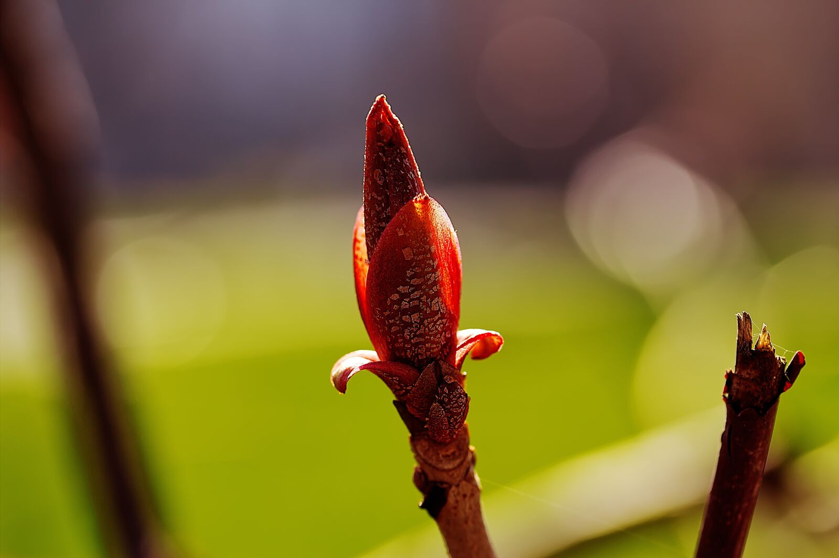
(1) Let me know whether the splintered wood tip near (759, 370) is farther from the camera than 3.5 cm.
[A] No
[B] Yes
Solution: B
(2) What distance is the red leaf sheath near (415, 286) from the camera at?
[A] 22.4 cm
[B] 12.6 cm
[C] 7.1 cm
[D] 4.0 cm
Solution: C
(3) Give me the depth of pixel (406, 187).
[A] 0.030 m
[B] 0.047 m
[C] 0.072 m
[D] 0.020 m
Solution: C
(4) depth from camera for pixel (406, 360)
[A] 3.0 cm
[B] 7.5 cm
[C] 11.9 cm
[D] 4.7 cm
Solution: B
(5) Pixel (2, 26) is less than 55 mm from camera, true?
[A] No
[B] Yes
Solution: A
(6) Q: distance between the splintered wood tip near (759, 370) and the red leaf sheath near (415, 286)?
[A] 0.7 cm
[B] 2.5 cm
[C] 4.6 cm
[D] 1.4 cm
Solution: B
